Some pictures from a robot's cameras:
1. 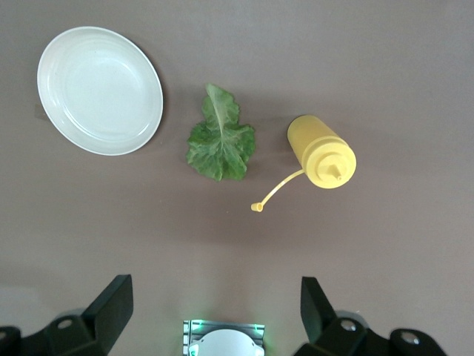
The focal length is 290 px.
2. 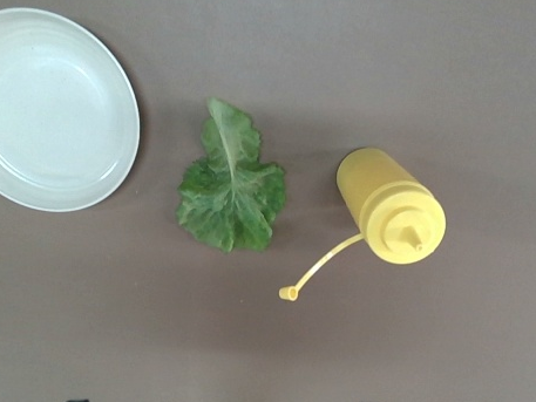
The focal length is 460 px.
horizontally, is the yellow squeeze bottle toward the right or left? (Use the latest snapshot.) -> Right.
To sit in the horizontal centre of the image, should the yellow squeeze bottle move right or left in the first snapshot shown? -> Left.
